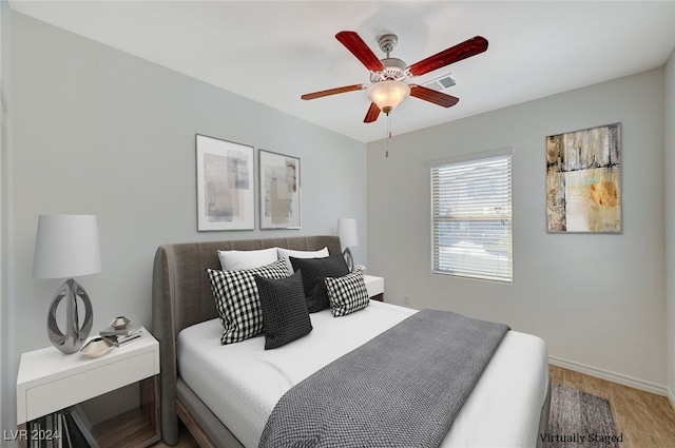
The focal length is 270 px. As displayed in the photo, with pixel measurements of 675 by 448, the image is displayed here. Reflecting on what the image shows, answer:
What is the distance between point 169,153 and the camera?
6.88 ft

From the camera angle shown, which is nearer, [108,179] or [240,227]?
[108,179]

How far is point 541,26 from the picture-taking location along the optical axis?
1.70 metres

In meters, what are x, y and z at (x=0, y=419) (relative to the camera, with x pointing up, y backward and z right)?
(-0.89, -1.24, -1.54)

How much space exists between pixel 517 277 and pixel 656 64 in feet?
6.68

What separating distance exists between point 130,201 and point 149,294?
2.23ft

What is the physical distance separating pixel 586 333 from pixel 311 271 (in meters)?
2.57

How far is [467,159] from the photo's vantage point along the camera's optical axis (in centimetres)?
314

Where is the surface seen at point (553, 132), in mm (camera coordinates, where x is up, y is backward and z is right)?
(881, -2611, 2070)

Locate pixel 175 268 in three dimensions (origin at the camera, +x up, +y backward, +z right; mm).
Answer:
(-319, -1962, -1167)

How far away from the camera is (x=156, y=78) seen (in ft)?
6.69

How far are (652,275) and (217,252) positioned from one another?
3.53 meters

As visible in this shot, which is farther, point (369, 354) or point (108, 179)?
point (108, 179)

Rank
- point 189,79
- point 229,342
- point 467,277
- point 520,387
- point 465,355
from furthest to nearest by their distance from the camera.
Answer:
point 467,277 > point 189,79 > point 229,342 > point 465,355 > point 520,387

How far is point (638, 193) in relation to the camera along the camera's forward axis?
2.23m

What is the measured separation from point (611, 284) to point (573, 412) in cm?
115

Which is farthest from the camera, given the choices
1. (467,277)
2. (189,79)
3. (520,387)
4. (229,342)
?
(467,277)

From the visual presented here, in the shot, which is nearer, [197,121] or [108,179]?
[108,179]

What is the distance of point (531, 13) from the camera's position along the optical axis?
159 cm

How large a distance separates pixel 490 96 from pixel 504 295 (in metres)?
2.05

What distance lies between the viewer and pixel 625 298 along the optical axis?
2307 mm

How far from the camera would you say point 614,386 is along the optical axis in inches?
90.6

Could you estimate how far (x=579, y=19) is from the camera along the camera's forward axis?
1.64 m
